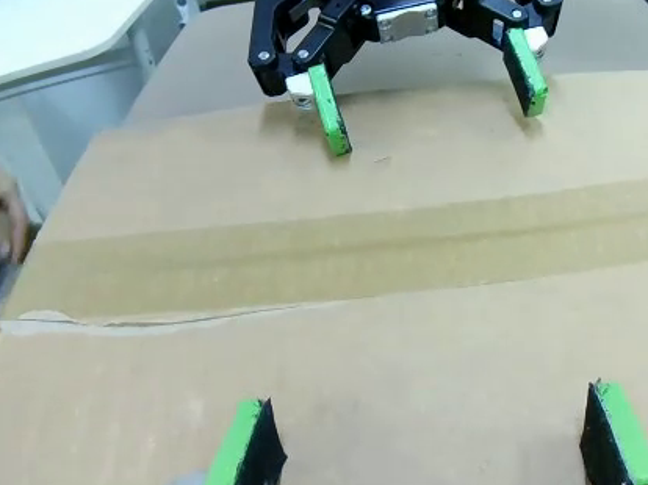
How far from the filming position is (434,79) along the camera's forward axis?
492 millimetres

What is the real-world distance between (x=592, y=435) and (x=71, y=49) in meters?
0.817

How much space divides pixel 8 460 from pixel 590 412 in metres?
0.172

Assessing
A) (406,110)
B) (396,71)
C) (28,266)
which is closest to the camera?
(28,266)

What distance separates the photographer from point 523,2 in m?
0.263

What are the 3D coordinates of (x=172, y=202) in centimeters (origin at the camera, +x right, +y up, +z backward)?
(-6.9, 1.8, -25.5)

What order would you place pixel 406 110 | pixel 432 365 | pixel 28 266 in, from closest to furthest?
pixel 432 365 < pixel 28 266 < pixel 406 110

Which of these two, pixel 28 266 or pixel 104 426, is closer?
pixel 104 426

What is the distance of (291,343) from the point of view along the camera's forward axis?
180 mm

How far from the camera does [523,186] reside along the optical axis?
22.3cm

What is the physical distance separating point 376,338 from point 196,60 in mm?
514

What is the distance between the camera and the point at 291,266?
211 millimetres

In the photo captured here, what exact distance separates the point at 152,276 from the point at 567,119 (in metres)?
0.203

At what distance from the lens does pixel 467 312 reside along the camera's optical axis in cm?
18.1

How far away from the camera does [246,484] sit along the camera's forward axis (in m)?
0.117

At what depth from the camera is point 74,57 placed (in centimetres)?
72.8

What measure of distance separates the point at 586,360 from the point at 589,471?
0.121 feet

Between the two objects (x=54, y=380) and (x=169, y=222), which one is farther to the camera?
(x=169, y=222)

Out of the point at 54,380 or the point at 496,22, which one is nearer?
the point at 54,380

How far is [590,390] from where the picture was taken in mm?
122

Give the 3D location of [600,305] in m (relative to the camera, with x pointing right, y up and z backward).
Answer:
(0.091, -0.021, -0.172)

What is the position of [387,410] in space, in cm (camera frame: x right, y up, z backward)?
(1.7, -4.6, -15.0)

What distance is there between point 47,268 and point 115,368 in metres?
0.084
